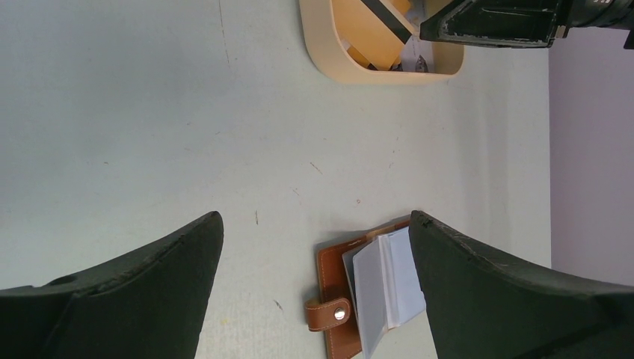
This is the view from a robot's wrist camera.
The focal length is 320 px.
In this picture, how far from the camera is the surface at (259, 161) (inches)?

9 inches

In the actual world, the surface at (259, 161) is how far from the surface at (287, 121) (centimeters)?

4 centimeters

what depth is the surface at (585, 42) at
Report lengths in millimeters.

627 millimeters

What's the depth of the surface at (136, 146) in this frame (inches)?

8 inches

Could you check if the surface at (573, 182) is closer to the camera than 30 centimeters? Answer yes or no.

no

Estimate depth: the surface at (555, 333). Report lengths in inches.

2 inches

